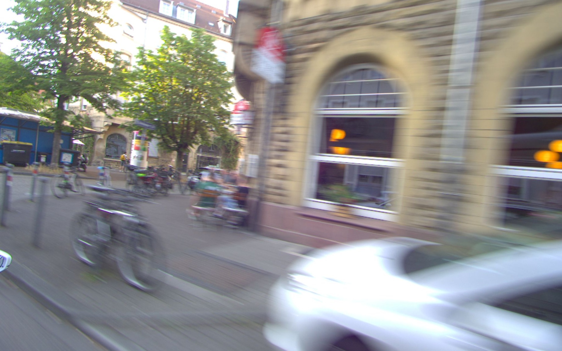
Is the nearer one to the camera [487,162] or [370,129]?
[487,162]

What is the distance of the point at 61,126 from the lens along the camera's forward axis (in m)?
15.6

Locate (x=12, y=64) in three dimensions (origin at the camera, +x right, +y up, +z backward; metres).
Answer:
(-12.20, 5.19, -13.06)

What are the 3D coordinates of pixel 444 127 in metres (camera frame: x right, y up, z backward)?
(2.66, 0.87, -4.73)

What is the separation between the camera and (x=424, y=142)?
4.88 meters

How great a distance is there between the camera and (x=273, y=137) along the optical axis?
6.36 m

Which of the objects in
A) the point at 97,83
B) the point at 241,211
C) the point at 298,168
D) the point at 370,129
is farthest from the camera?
the point at 97,83

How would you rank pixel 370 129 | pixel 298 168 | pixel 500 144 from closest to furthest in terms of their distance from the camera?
pixel 500 144 → pixel 298 168 → pixel 370 129

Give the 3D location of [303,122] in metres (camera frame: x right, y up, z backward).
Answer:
(0.45, 1.22, -6.01)

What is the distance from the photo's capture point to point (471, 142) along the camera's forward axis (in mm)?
4528

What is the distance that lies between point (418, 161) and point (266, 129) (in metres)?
3.27

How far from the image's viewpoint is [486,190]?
4.44 m

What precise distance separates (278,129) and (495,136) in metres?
3.87

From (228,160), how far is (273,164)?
27.6m

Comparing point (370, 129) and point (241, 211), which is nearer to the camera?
point (241, 211)

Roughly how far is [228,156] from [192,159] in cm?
409

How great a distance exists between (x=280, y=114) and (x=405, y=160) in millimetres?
2681

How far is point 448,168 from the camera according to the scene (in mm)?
4684

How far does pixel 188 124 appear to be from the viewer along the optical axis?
73.2ft

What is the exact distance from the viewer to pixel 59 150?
16.1m

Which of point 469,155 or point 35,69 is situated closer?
point 469,155

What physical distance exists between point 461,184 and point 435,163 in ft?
1.59

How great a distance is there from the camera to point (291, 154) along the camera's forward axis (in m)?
6.13
